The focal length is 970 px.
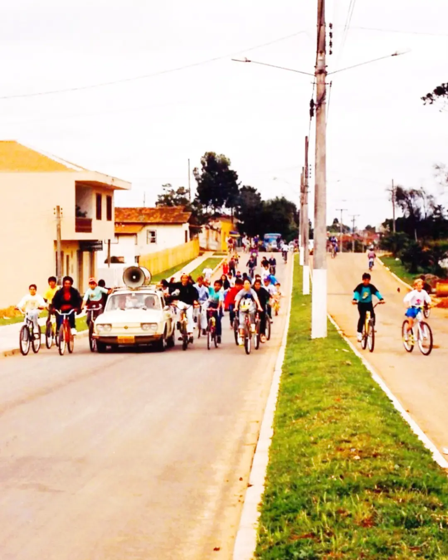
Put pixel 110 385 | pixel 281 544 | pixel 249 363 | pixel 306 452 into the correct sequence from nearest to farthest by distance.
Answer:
pixel 281 544, pixel 306 452, pixel 110 385, pixel 249 363

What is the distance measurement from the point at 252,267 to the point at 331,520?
6270 cm

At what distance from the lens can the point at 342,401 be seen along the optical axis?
12266 millimetres

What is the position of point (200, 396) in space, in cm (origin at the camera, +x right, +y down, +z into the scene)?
(-36, 175, 1458)

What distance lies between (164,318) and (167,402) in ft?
32.9

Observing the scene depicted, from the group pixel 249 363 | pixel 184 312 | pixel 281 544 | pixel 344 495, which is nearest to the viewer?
pixel 281 544

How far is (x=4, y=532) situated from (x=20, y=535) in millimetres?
148

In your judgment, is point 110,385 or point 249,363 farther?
point 249,363

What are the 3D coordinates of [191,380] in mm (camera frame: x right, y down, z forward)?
(-554, 1733, 16734)

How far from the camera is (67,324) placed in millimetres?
22672

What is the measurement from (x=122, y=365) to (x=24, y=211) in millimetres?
35482

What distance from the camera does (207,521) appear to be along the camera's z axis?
7.28m

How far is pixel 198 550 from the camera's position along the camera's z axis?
21.3 ft

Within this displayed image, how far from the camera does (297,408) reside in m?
12.2

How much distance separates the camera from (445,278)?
61.9 meters

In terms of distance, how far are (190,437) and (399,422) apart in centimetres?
236

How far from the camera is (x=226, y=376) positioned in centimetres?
1770

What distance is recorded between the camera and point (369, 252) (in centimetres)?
7831

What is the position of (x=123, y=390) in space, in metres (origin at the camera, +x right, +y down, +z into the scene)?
(-1.56, 1.72, 15.08)

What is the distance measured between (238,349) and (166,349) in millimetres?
1801

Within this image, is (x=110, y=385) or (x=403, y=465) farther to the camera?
(x=110, y=385)

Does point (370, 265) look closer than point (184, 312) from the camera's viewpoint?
No

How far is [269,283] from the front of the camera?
35.9 metres
